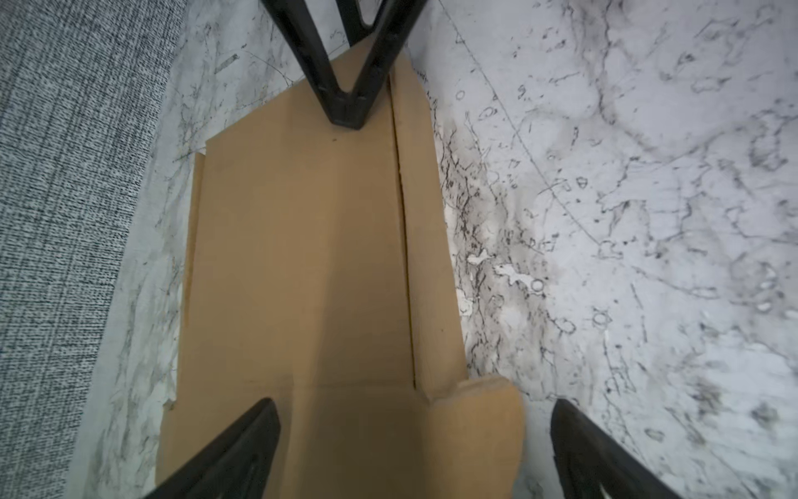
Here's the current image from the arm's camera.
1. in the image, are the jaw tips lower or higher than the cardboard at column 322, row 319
lower
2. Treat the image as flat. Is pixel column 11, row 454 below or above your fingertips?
below
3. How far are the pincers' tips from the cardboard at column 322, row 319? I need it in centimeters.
5.1 cm
